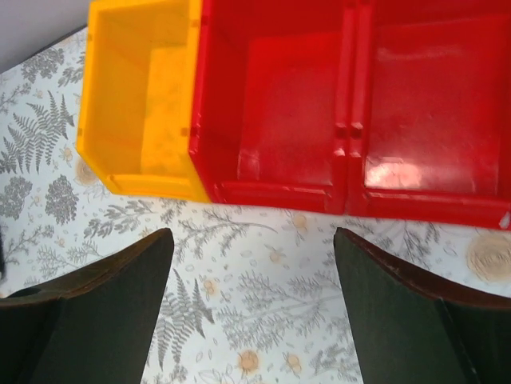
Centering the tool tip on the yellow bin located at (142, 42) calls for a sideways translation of 12.1 cm to the left.
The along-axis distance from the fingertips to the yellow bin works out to 25.8 cm.
